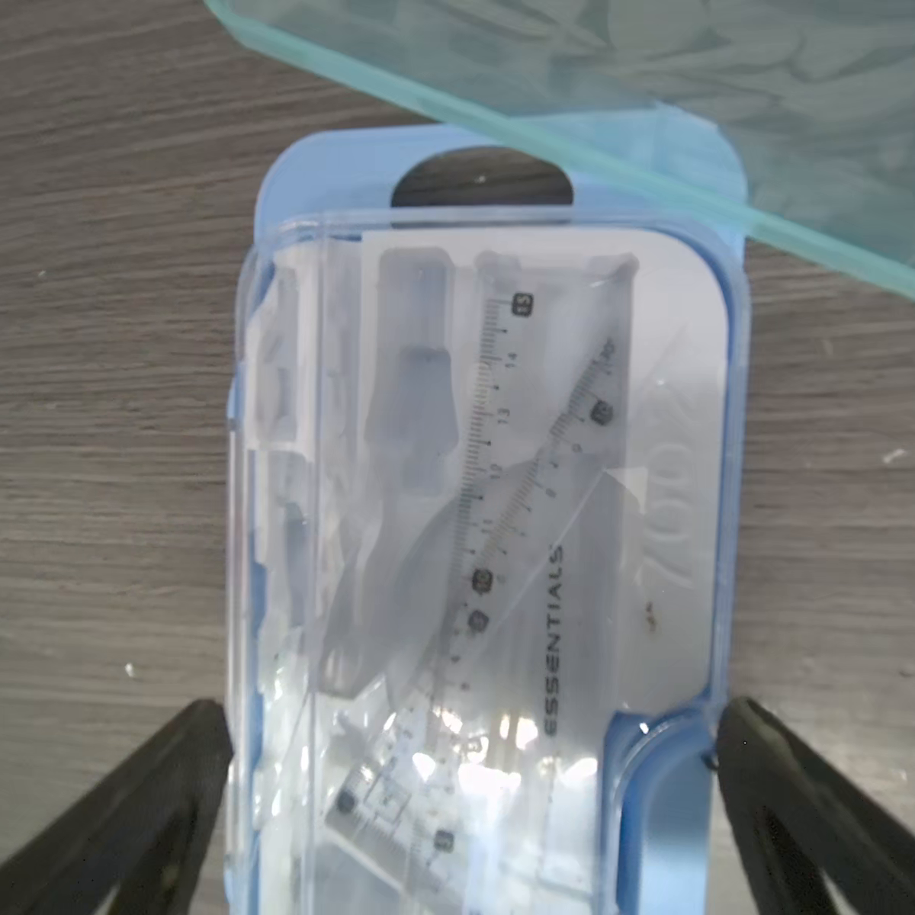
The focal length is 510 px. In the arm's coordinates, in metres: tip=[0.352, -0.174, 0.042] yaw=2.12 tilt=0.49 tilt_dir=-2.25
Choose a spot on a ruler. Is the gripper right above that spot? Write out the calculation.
Ruler: at (508, 389)
Where the gripper would land: (475, 670)
Error right in the picture ≈ 0.010 m
Error up in the picture ≈ 0.060 m
Picture right, in the arm's axes = (cos(yaw), sin(yaw)) = (cos(2.12), sin(2.12)) = (-0.522, 0.853)
Picture up, in the arm's axes = (-sin(yaw), cos(yaw)) = (-0.853, -0.522)
Move = error right · picture right + error up · picture up = 0.010 · (-0.522, 0.853) + 0.060 · (-0.853, -0.522) = (-0.056, -0.023) m
New position = tip + move = (0.352, -0.174) + (-0.056, -0.023) = (0.296, -0.197) m
Length of the move = √((-0.056)² + (-0.023)²) = 0.061 m
Lined up (within 0.02 m)? 0.061 ≥ 0.02, so no
